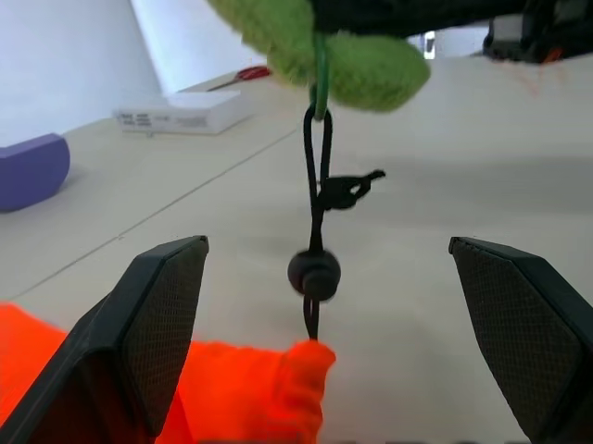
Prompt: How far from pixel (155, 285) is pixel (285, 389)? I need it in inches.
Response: approx. 2.6 in

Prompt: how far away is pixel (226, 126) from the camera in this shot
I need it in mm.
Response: approx. 450 mm

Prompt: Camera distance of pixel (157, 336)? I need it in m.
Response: approx. 0.069 m

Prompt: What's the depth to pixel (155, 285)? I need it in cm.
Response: approx. 6.9 cm

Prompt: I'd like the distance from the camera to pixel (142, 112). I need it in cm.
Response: approx. 46.8 cm

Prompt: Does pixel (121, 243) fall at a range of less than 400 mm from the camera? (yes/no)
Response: yes

